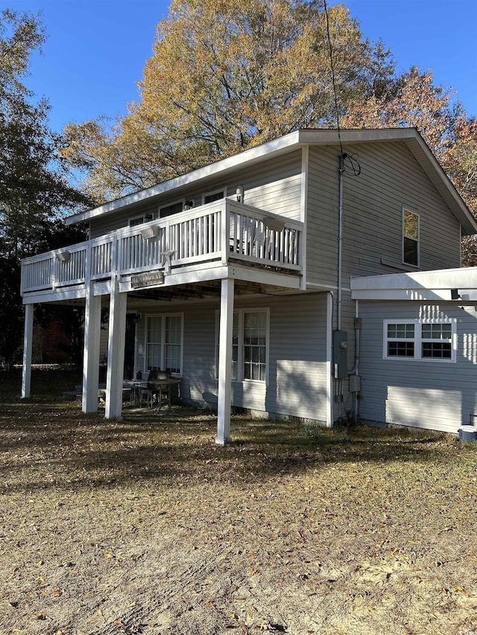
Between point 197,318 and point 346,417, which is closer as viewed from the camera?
point 346,417

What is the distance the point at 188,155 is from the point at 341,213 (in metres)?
14.5

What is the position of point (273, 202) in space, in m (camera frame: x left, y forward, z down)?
(-0.76, 9.71, -2.47)

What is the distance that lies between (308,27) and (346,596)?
24.3 m

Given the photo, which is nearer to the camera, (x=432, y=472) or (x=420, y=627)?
(x=420, y=627)

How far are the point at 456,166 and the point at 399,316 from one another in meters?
12.3

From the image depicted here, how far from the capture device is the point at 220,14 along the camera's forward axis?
71.9ft

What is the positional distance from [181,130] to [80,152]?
18.1ft

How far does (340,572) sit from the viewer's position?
3.60 meters

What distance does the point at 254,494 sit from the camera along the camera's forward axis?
5.42m

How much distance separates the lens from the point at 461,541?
416cm

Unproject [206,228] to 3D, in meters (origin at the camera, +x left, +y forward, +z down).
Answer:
(0.57, 7.95, -1.55)

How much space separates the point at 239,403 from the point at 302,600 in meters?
7.99

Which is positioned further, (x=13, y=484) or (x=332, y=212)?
(x=332, y=212)

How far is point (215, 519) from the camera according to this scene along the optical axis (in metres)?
4.63

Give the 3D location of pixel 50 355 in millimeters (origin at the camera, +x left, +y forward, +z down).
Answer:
(10595, 25547, 2140)

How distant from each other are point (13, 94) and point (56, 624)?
59.6 ft

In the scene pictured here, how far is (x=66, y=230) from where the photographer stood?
19.0 meters

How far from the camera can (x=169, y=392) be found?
11.7 m

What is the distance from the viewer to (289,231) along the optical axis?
870 centimetres

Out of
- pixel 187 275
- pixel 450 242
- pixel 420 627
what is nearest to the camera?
pixel 420 627

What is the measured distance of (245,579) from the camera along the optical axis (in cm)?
346

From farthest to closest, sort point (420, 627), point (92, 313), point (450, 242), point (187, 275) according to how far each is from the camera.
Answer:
point (450, 242)
point (92, 313)
point (187, 275)
point (420, 627)
